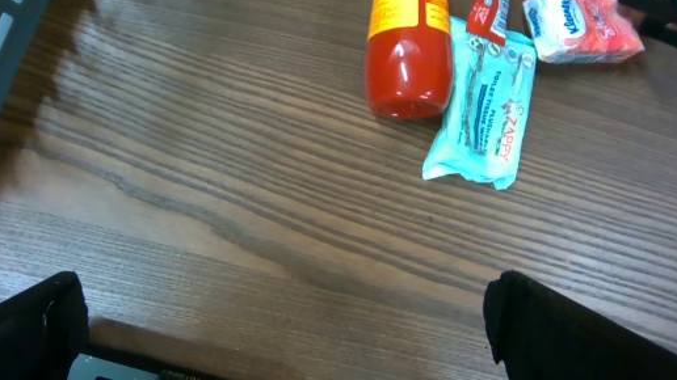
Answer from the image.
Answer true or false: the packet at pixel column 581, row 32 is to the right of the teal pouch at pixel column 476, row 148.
true
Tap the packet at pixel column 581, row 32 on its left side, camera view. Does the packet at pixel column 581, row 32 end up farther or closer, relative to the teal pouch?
farther
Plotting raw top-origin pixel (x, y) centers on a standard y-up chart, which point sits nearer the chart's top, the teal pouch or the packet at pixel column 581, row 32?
the teal pouch
